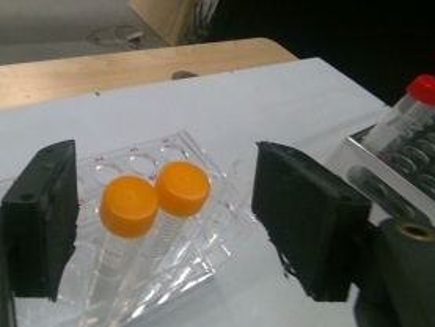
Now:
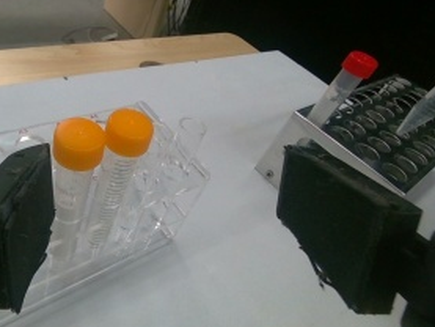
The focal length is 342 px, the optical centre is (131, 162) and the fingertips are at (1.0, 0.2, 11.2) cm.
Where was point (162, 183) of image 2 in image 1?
[209, 227]
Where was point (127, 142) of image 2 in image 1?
[181, 201]
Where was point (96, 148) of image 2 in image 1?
[149, 214]
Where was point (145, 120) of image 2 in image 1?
[201, 176]
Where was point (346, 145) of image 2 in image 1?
[407, 177]
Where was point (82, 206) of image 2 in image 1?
[127, 263]
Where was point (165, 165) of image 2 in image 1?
[212, 208]
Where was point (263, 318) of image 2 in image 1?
out of view
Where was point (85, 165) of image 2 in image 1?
[137, 232]
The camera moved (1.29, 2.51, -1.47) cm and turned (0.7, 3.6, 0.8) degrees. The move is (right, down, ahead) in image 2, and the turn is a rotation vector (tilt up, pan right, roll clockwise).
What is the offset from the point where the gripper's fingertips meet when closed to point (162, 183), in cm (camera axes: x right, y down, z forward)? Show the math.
In image 1: (209, 227)
Lens distortion: small
With the camera's turn undone = (209, 227) rotated by (-0.7, -3.6, -0.8) degrees = (188, 230)
Parallax in y = 230 - 183 = 47 px
Pixels from centre = 230 - 162 = 68 px
Depth = (focal length * move down - pixels from centre * move ahead) / parallax = (342 * 2.51 - 68 * (-1.47)) / 47 = (858.42 - (-99.96)) / 47 = 958.38 / 47 = 20.4 cm
Right of the camera = (x - centre x) * depth / focal length = (162 - 131) * 20.4 / 342 = 1.8 cm
Down from the camera = (y - centre y) * depth / focal length = (183 - 162) * 20.4 / 342 = 1.3 cm
From the fingertips = (right, down, depth) - fingertips = (1.8, 1.3, 20.4) - (1.0, 0.2, 11.2) = (0.8, 1.1, 9.2) cm
Between the fingers? no
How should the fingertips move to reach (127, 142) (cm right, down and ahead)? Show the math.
In image 1: (181, 201)
Lens distortion: small
With the camera's turn undone = (181, 201) rotated by (-0.7, -3.6, -0.8) degrees = (160, 204)
Parallax in y = 204 - 142 = 62 px
Pixels from centre = 204 - 162 = 42 px
Depth = (focal length * move down - pixels from centre * move ahead) / parallax = (342 * 2.51 - 42 * (-1.47)) / 62 = (858.42 - (-61.74)) / 62 = 920.16 / 62 = 14.8 cm
Right of the camera = (x - centre x) * depth / focal length = (127 - 131) * 14.8 / 342 = -0.2 cm
Down from the camera = (y - centre y) * depth / focal length = (142 - 162) * 14.8 / 342 = -0.9 cm
From the fingertips = (right, down, depth) - fingertips = (-0.2, -0.9, 14.8) - (1.0, 0.2, 11.2) = (-1.2, -1.1, 3.6) cm
Between the fingers? no
